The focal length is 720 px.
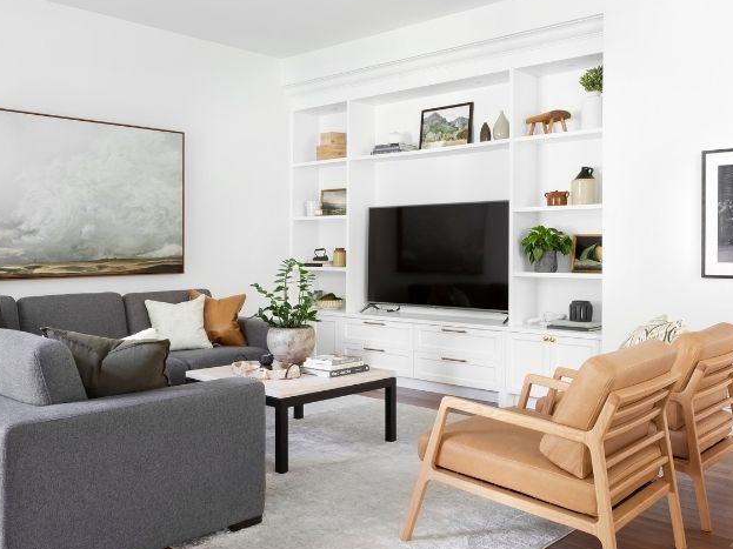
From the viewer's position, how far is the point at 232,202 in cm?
655

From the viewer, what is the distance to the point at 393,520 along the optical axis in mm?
3192

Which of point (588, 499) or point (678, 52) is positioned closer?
point (588, 499)

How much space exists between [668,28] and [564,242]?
5.30ft

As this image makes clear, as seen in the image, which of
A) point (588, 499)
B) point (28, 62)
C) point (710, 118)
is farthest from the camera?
point (28, 62)

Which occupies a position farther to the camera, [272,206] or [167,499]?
[272,206]

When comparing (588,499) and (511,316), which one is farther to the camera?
(511,316)

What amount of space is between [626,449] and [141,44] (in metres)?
4.93

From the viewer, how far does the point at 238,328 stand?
5.59 meters

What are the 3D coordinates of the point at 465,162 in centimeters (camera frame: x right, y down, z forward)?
(84, -95, 617)

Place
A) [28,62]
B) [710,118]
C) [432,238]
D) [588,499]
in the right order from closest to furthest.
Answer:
[588,499] < [710,118] < [28,62] < [432,238]

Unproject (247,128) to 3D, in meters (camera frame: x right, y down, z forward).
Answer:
(-1.10, -1.35, 6.67)

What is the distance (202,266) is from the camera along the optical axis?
631 cm

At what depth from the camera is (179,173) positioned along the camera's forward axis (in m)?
6.06

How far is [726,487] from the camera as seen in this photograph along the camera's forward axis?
12.0 ft

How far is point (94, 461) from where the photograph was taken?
98.7 inches

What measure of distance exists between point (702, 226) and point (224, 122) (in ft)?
13.3

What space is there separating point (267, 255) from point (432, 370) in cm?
200

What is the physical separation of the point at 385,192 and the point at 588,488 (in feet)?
14.8

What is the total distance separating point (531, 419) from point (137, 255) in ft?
13.4

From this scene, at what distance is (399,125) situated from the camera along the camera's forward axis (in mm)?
6613

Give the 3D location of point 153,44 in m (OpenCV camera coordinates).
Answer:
(-1.76, -1.91, 5.93)

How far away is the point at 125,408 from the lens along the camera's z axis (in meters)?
2.60
